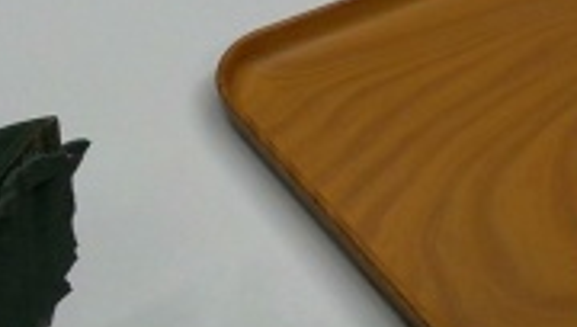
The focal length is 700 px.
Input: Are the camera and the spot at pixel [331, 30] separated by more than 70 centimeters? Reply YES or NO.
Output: NO.
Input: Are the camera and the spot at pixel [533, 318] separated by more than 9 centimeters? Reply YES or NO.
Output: YES.
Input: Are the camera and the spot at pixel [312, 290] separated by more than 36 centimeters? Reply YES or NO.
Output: NO.
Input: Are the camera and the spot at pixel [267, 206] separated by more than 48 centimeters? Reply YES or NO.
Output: NO.
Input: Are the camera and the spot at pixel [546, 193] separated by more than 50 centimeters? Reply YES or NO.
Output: NO.
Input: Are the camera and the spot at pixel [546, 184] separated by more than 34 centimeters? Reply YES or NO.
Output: NO.
